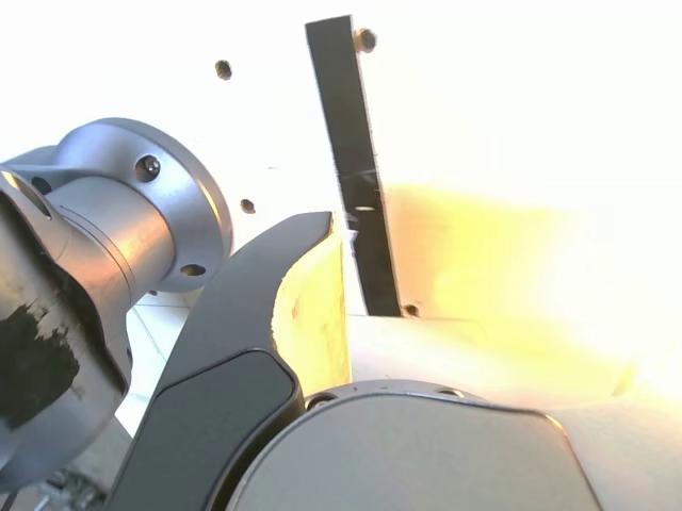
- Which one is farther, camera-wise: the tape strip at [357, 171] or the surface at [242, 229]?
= surface at [242, 229]
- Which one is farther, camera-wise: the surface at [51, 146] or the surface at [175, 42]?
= surface at [51, 146]
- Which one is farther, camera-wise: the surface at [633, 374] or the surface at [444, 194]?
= surface at [633, 374]
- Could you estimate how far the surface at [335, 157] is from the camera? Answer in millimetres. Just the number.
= 189
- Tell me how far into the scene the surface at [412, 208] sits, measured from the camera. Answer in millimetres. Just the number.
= 193
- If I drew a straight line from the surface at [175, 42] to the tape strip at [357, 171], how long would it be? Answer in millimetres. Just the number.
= 97
